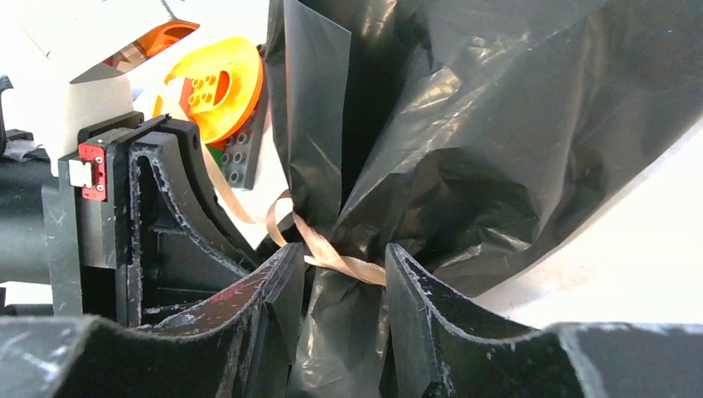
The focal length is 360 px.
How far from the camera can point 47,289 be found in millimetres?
144

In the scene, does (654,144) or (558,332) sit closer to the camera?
(558,332)

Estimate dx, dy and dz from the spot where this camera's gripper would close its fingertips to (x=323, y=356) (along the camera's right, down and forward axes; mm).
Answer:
(-9, 53, 19)

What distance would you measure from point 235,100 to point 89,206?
17.3 cm

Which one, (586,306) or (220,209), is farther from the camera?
(220,209)

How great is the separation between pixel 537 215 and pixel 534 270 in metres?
0.05

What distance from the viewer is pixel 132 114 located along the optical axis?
0.506 ft

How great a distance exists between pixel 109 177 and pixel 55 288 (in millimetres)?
53

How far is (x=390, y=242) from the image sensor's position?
0.15 metres

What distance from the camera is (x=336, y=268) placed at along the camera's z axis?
15.6cm

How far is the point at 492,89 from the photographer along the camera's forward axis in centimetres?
11.6

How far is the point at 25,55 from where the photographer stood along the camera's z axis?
0.11m

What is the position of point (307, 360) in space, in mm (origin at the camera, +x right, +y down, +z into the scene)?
(-21, 75, 168)

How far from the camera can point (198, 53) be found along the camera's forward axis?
1.043 ft

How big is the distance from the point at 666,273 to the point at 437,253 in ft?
0.30

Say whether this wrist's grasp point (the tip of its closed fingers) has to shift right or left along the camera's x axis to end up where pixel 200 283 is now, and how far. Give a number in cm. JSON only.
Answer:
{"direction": "left", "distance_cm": 6.8}

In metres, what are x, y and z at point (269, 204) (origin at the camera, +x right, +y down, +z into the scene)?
(-0.063, 0.002, 0.271)

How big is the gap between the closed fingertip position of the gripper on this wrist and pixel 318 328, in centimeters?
4.5

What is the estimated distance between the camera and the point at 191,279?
0.17m

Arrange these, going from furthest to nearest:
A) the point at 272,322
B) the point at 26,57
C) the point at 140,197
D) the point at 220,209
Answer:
the point at 220,209 > the point at 140,197 > the point at 26,57 > the point at 272,322

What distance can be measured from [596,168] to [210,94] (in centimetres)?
27.1

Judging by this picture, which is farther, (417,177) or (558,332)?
(417,177)

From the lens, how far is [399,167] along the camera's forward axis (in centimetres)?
12.2

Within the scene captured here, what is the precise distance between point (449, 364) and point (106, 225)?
13.0 centimetres

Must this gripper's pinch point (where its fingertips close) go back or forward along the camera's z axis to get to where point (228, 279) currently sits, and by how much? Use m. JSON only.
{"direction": "forward", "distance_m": 0.023}

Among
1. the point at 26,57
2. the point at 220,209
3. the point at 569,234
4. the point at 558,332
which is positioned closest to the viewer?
the point at 558,332

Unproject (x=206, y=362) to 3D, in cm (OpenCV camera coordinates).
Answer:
(-2.0, 2.2, 4.8)
